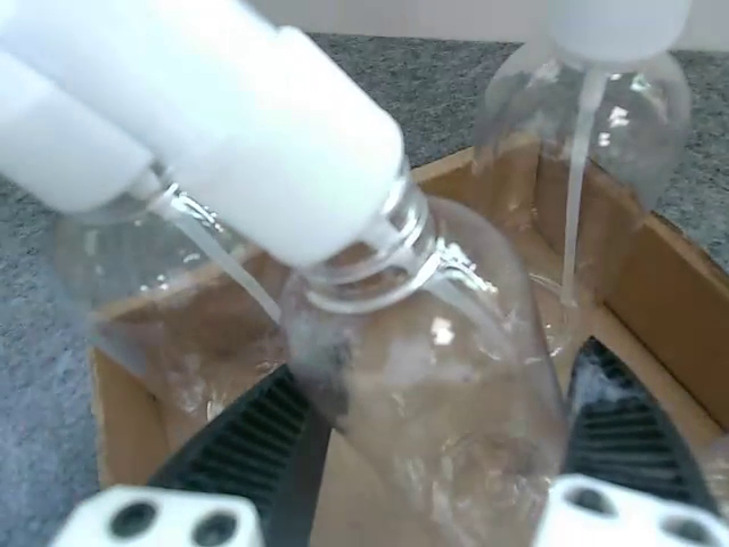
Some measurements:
> Which one is less deep in the scene, the surface at (37, 194) or the surface at (679, 416)?
a: the surface at (679, 416)
b: the surface at (37, 194)
b
> The surface at (623, 105) or the surface at (84, 143): which one is nearer the camera?
a: the surface at (623, 105)
b: the surface at (84, 143)
b
> Work out how far the surface at (180, 302) is from the camera's viewpoint.
a: 6.7 cm
b: 9.9 cm
b
> camera to the surface at (187, 463) distance pls
a: 2.8 cm
b: 4.8 cm
c: 14.8 cm
d: 8.4 cm
d
> Find the distance between the surface at (615, 84) and the camera.
a: 16.5 cm
b: 9.6 cm
b
> how far is the surface at (679, 416) from the surface at (37, 194) in real life
a: 16.4 cm
b: 9.7 cm
a
